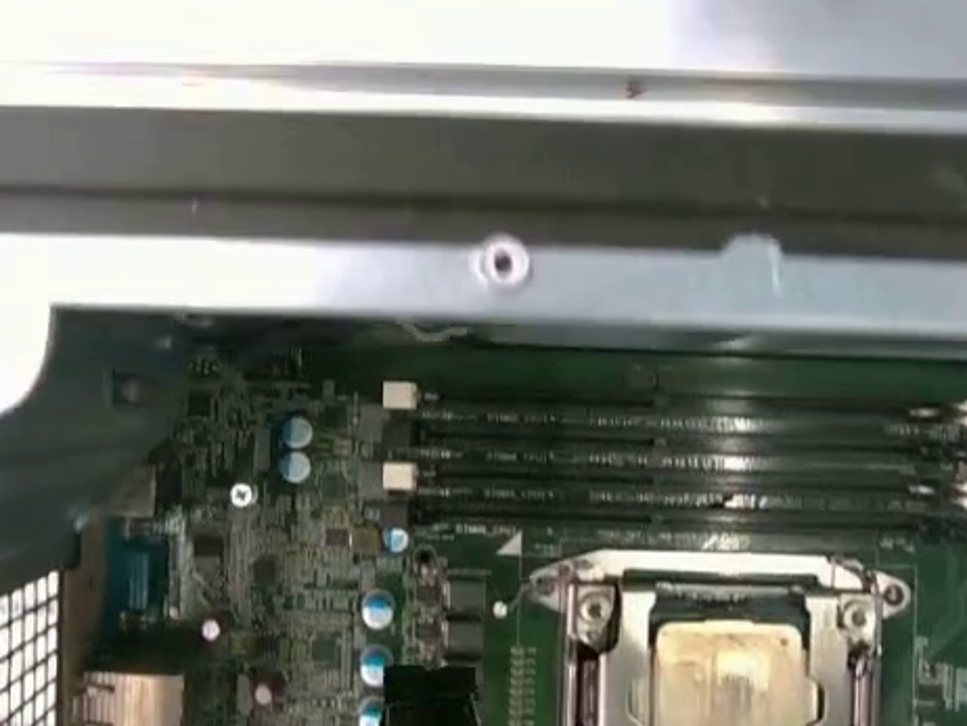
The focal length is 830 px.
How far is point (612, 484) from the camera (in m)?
0.222
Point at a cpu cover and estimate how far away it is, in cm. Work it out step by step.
Pixel: (612, 676)
Endpoints: (561, 681), (875, 691)
Span in the image = √((875 − 561)² + (691 − 681)²) = 314 px
True span ≈ 8.2 cm
Depth = focal length × true span / span in the image = 830 × 8.2 / 314 = 21.7 cm
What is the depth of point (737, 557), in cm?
22.1
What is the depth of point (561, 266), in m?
0.076
